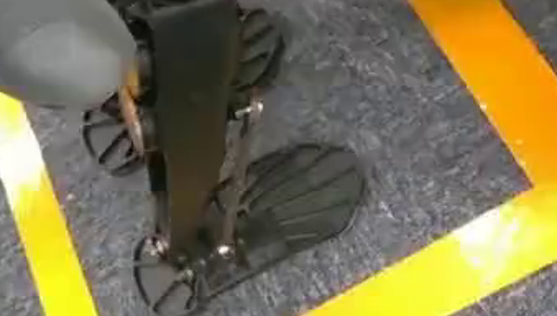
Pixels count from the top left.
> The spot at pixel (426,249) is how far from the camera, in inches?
26.1 inches.
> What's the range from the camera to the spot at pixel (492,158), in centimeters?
67.8 centimeters.
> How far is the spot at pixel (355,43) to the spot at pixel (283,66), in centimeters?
7.6 centimeters.
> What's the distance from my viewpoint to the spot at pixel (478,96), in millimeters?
704 millimeters.
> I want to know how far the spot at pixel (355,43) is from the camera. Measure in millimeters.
765 millimeters.
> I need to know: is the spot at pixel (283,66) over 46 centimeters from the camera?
Yep.
